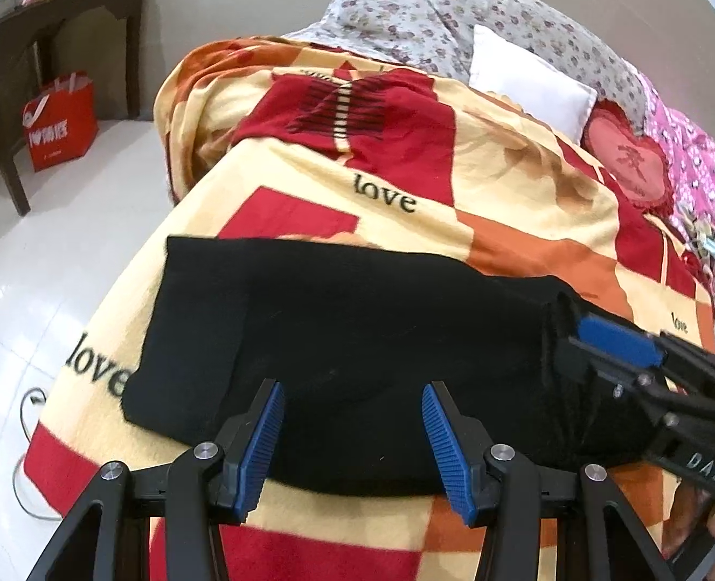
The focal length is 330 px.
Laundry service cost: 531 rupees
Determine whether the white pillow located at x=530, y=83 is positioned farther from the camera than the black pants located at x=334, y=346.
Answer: yes
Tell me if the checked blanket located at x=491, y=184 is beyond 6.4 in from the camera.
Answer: yes
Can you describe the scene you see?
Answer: I see a bed covered with a patterned blanket in red, orange and cream with the word 'love' on it, and a folded black cloth item lying on top. Behind it are a white pillow, a red heart-shaped cushion and some floral and pink fabric. To the left, a red bag stands on a pale tiled floor near a dark piece of furniture.
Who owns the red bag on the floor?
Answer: I can't tell who owns the red bag from the photo.
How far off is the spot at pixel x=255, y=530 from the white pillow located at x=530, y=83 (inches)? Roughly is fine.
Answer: 39 in
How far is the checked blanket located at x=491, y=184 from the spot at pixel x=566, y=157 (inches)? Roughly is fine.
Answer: 10 in
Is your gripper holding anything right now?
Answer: No, the blue-padded jaws in front are open with nothing gripped between them.
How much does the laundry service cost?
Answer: The laundry service costs 531 rupees.
